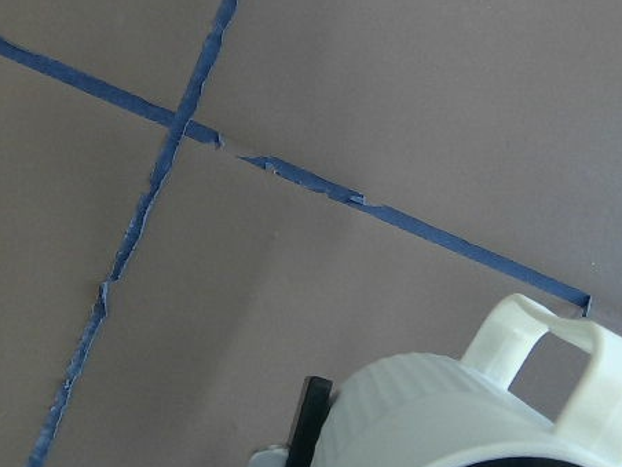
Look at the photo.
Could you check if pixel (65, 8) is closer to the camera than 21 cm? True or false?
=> false
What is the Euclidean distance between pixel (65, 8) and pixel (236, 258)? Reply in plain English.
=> Roughly 17.6 cm.
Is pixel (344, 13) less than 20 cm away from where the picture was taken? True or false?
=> false
